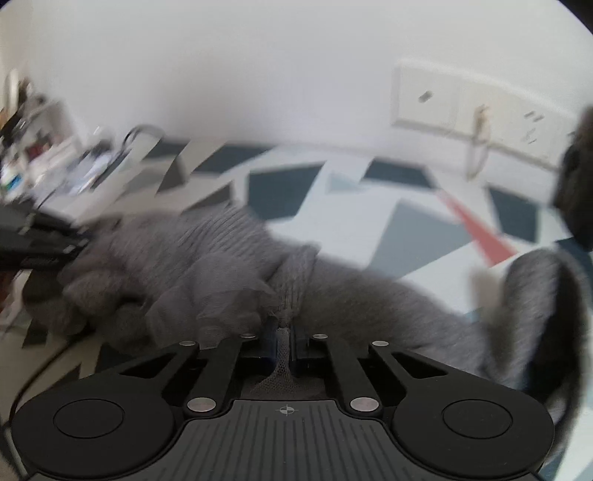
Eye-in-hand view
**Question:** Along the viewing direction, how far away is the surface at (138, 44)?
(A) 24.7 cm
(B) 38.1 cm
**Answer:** (B) 38.1 cm

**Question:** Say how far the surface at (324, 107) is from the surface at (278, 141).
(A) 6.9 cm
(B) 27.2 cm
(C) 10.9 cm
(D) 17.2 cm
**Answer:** (C) 10.9 cm

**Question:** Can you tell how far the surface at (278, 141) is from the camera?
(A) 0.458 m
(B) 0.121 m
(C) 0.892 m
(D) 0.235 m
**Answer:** (A) 0.458 m

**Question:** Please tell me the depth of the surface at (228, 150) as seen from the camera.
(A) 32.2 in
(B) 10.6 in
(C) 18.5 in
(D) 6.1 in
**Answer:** (C) 18.5 in

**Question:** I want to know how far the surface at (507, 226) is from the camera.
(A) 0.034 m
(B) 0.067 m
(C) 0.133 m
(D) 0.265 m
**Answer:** (D) 0.265 m

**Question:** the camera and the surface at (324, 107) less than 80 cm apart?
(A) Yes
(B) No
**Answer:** (A) Yes

